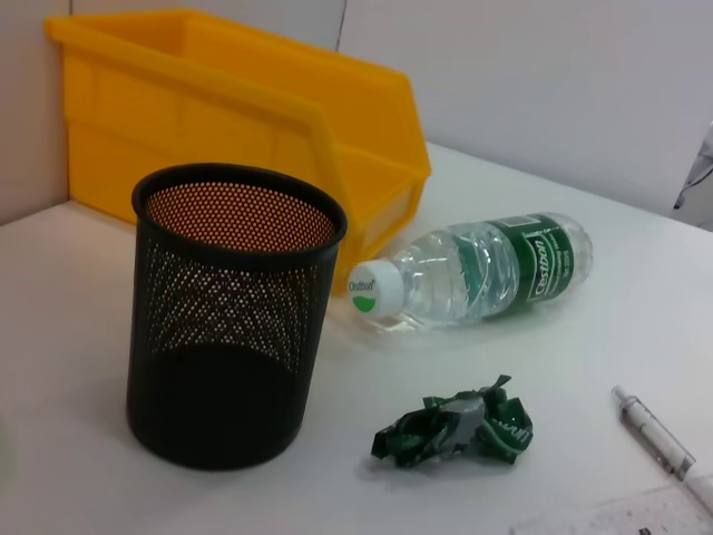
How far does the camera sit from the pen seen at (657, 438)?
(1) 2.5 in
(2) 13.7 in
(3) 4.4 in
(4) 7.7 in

(2) 13.7 in

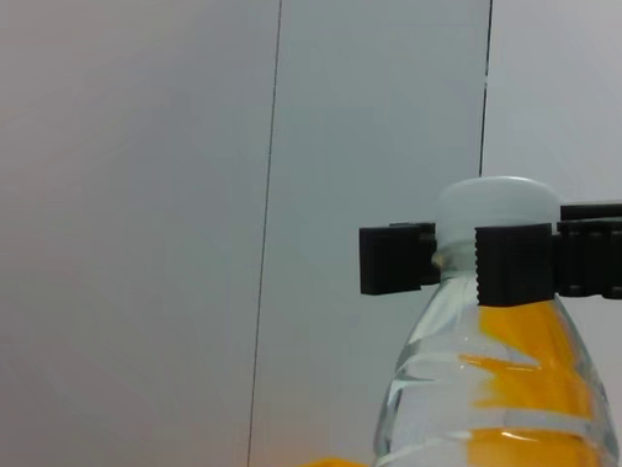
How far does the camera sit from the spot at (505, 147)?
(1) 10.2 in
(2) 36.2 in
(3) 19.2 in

(2) 36.2 in

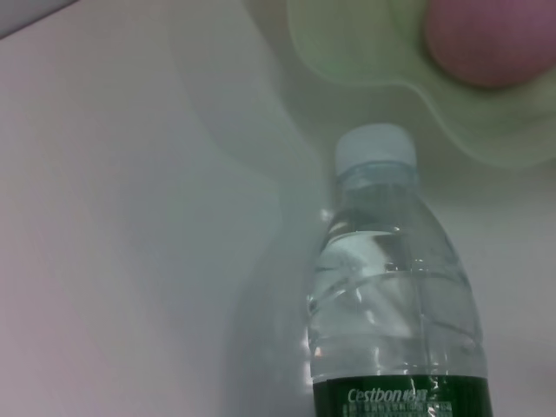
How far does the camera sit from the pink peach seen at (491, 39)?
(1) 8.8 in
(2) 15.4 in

(1) 8.8 in

